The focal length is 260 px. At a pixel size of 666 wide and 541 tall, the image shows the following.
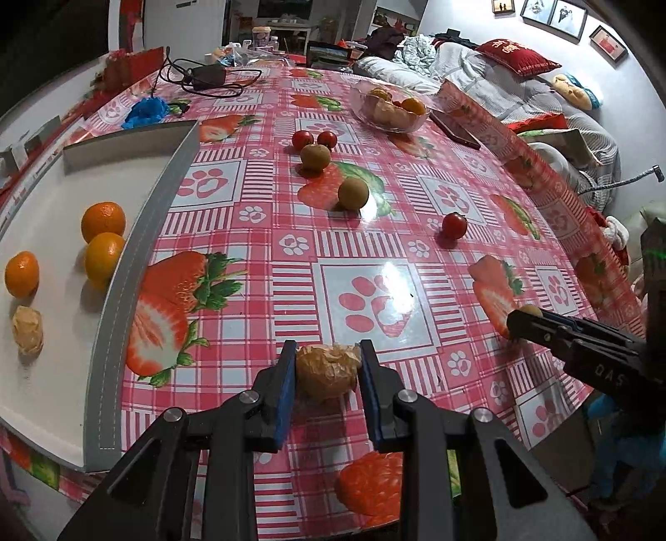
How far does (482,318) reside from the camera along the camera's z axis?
16.6 cm

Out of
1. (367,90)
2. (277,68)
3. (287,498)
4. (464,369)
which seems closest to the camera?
(287,498)

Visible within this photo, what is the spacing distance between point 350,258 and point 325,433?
111 millimetres

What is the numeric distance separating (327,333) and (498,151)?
528 mm

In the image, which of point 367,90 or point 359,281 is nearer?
point 359,281

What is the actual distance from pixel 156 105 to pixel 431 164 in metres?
0.39

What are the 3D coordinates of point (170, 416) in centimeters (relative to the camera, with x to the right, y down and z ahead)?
(-4.8, 4.1, 6.0)

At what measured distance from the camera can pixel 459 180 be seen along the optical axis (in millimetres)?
280

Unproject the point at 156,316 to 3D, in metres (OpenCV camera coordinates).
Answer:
(-0.099, 0.019, 0.125)

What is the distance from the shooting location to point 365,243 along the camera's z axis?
0.597 feet

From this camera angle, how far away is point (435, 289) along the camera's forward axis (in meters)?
0.17

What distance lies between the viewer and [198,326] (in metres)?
0.13

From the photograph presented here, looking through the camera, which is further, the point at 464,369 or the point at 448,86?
the point at 448,86

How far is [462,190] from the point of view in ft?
0.87

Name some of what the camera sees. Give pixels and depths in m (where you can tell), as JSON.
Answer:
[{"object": "wrapped peeled orange", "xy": [27, 330]}, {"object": "blue cloth", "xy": [147, 110], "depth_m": 0.237}, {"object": "phone", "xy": [455, 130], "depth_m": 0.390}, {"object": "white tray", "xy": [137, 233], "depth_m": 0.118}]

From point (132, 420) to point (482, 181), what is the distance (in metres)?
0.45

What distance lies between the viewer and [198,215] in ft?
0.56

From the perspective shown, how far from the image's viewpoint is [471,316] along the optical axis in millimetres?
165
